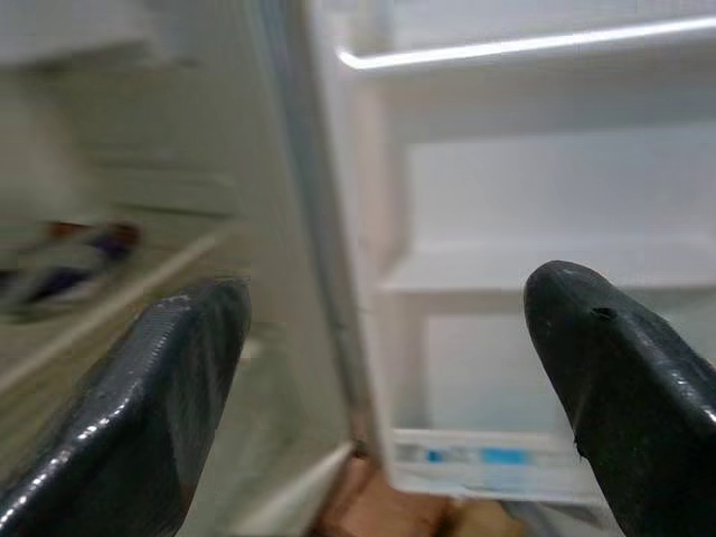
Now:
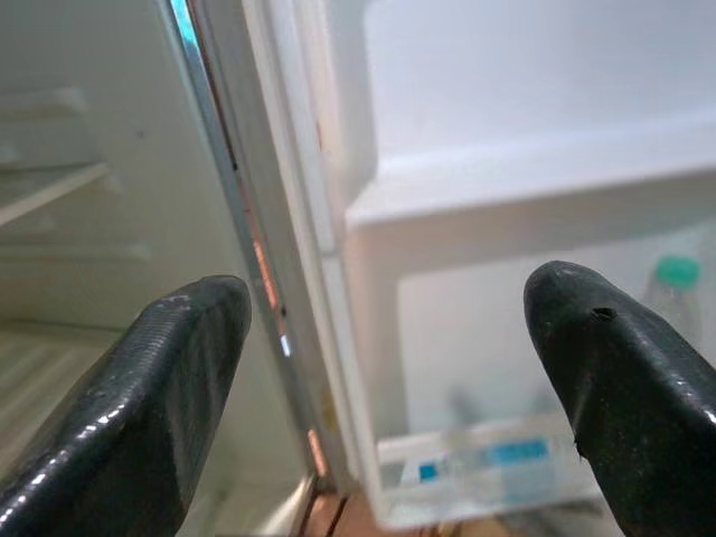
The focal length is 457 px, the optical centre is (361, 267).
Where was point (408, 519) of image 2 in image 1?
[418, 486]
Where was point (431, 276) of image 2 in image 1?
[451, 319]
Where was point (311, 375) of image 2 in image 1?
[360, 371]
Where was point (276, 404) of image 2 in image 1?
[334, 386]
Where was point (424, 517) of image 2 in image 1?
[432, 487]
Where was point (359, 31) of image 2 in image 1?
[407, 164]
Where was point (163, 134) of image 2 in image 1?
[275, 206]
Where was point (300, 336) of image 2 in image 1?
[354, 344]
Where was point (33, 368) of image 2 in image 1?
hidden
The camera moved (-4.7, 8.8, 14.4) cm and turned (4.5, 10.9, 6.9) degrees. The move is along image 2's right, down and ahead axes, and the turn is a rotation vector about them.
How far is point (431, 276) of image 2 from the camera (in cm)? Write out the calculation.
Same point in image 1: (451, 319)
Lens distortion: small
Without the rotation = (451, 319) rotated by (-4.5, -10.9, -6.9) degrees = (371, 348)
Disparity in y = 348 - 276 = 72 px
Pixels from centre = 348 - 267 = 81 px
Depth = (focal length × move down - pixels from centre × move ahead) / disparity = (457 × 8.8 - 81 × 14.4) / 72 = (4021.6 - 1166.4) / 72 = 2855.2 / 72 = 39.7 cm
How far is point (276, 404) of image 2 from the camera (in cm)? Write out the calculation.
Same point in image 1: (334, 386)
Lens distortion: small
Without the rotation = (334, 386) rotated by (-4.5, -10.9, -6.9) degrees = (261, 437)
Disparity in y = 437 - 404 = 33 px
Pixels from centre = 437 - 267 = 170 px
Depth = (focal length × move down - pixels from centre × move ahead) / disparity = (457 × 8.8 - 170 × 14.4) / 33 = (4021.6 - 2448) / 33 = 1573.6 / 33 = 47.7 cm
